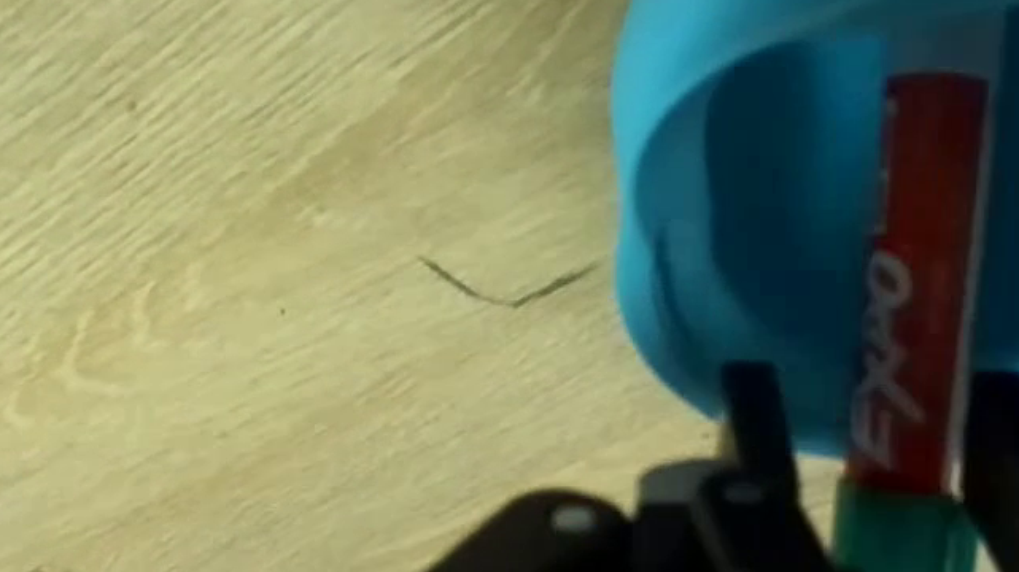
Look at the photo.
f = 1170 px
The red label at (932, 140) is approximately 1.4 cm in width.
The overall length of the red label at (932, 140) works out to 5.8 cm.
